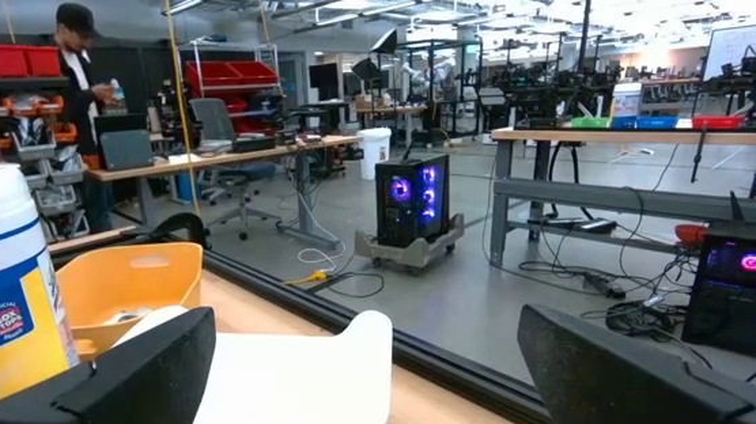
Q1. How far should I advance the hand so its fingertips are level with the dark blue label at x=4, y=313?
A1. 5.1 centimeters.

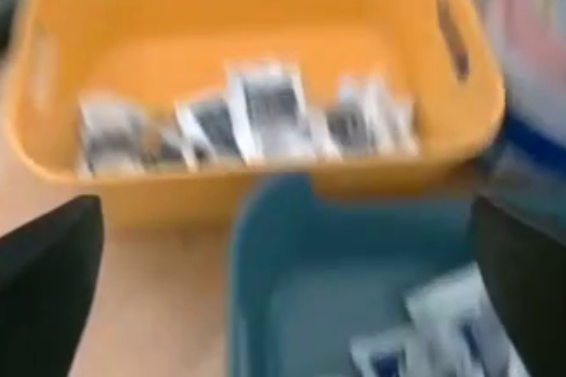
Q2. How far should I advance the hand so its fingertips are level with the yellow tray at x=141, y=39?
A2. 23.0 centimeters.

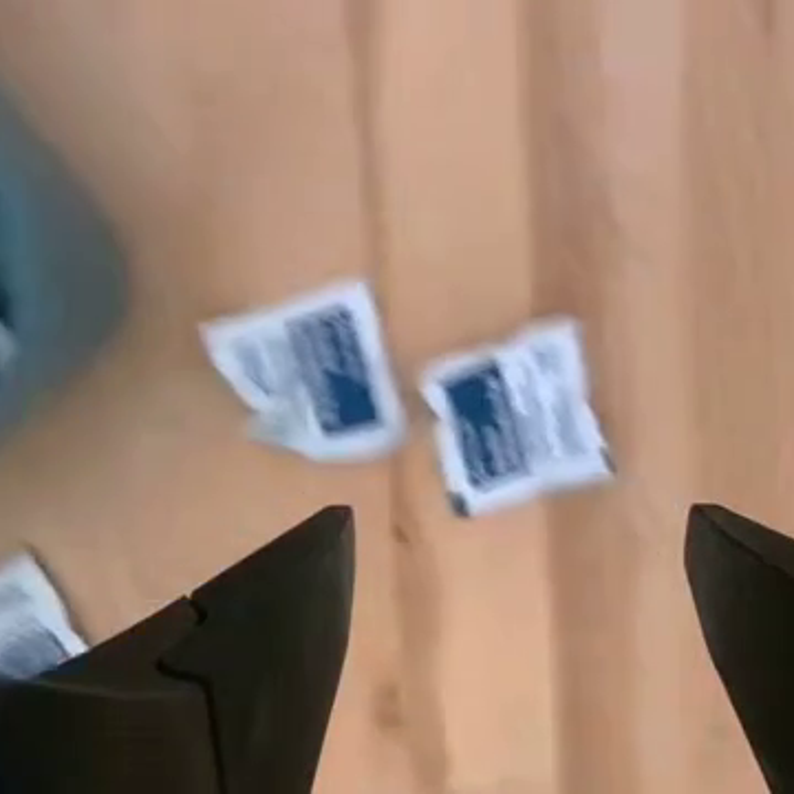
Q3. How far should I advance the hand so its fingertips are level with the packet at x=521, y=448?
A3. 9.2 centimeters.

